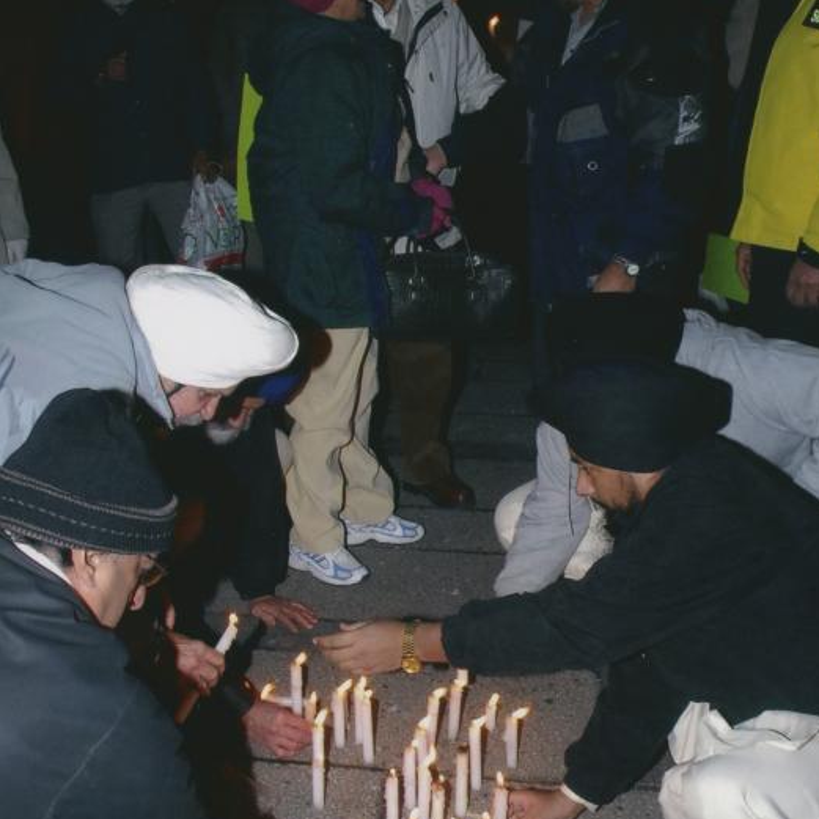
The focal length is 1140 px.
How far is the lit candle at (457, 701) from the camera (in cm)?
373.4
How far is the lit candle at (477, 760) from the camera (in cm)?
350.4
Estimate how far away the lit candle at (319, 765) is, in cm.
346.5
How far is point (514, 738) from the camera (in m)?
3.656
